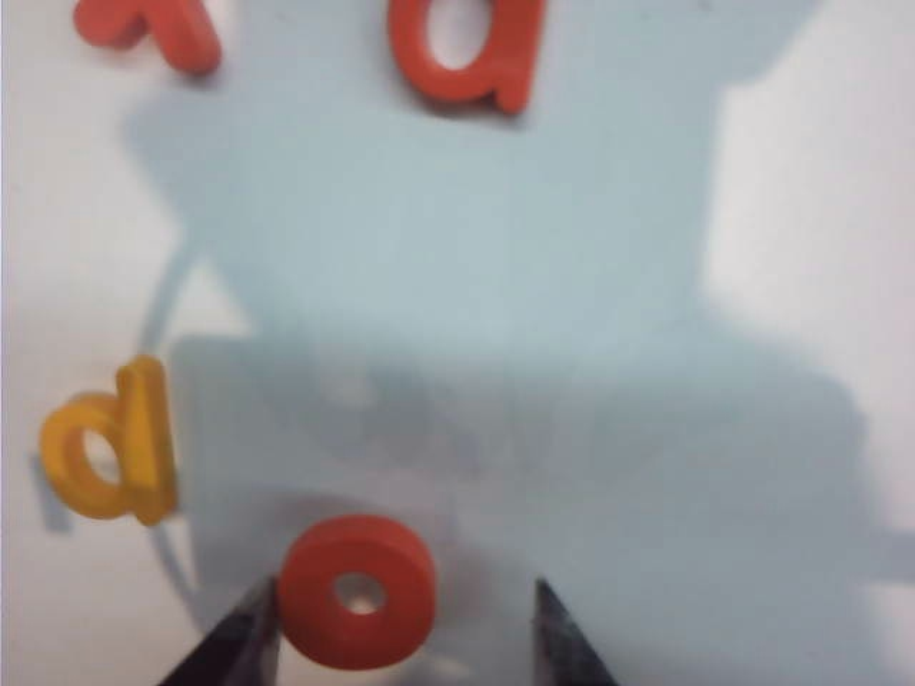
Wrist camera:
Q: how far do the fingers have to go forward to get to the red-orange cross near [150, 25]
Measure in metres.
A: About 0.040 metres, forward only.
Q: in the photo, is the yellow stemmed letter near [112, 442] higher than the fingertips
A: Yes.
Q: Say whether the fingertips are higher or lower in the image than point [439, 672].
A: The fingertips are higher in the image.
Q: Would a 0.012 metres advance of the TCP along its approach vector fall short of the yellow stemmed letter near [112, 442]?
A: yes
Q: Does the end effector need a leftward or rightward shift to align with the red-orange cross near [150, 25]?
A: For the red-orange cross near [150, 25], it's left.
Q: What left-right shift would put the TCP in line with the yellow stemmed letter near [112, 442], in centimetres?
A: Around 5.5 centimetres to the left.
